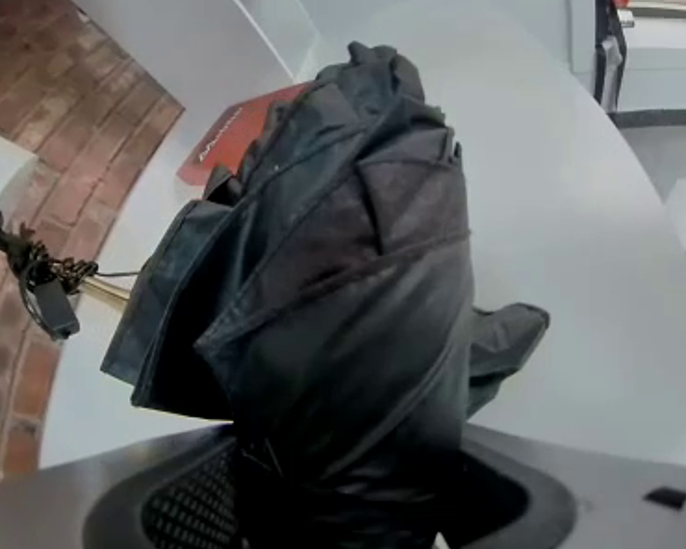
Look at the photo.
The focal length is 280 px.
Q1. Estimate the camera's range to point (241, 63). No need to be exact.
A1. 16 inches.

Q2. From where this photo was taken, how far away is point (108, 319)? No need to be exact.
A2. 13 inches.

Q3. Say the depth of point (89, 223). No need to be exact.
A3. 14 inches.

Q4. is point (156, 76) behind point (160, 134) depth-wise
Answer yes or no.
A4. No.

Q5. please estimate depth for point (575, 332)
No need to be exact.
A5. 5 inches.

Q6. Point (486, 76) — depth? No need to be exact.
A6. 10 inches.

